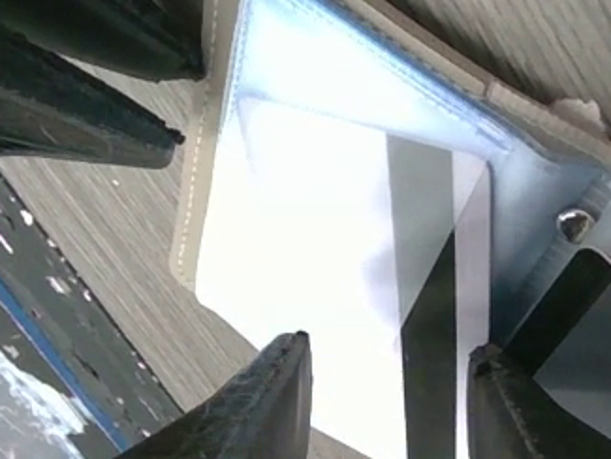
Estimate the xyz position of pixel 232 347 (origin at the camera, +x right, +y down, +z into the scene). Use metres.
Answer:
(-0.020, 0.033, 0.232)

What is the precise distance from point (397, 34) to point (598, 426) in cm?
7.3

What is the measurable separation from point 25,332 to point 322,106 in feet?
0.72

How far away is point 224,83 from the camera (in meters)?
0.17

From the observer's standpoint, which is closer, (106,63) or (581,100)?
(581,100)

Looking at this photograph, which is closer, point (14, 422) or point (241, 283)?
point (241, 283)

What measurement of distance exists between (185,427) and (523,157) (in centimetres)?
6.3

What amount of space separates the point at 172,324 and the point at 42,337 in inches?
3.77

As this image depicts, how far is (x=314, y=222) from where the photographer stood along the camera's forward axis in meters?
0.16

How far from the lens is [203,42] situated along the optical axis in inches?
6.57

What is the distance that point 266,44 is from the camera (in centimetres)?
14.6

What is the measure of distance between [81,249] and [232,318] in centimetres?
7.8

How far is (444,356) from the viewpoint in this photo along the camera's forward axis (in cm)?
15.1

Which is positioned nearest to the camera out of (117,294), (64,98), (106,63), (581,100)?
(581,100)

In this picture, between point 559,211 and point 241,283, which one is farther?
point 241,283

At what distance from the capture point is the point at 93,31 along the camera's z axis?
156 millimetres

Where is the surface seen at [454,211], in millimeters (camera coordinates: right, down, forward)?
(25, -3, 134)

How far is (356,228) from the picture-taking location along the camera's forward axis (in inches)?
5.99

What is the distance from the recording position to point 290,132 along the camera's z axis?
0.15 metres

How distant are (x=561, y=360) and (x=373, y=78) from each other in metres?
0.06

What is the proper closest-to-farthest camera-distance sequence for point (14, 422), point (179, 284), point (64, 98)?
point (64, 98), point (179, 284), point (14, 422)

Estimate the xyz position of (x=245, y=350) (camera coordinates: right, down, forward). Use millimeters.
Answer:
(-16, 34, 228)

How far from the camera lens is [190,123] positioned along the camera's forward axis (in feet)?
0.60
